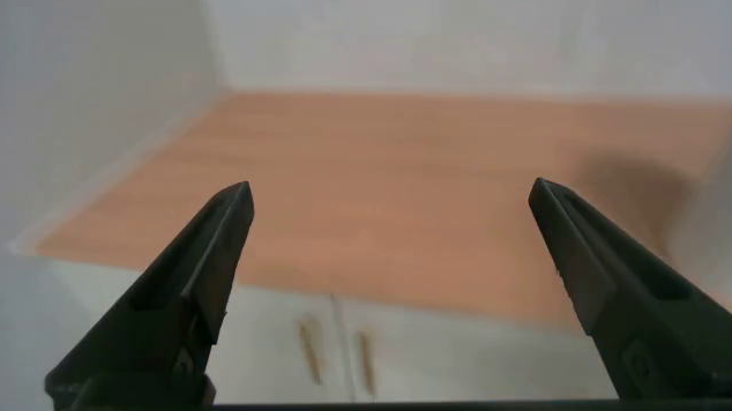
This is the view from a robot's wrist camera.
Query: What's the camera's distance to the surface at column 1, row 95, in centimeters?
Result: 50.6 cm.
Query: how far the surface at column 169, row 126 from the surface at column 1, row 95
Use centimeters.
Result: 29.7 cm.
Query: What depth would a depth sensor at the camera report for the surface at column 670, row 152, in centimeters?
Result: 59.3 cm.
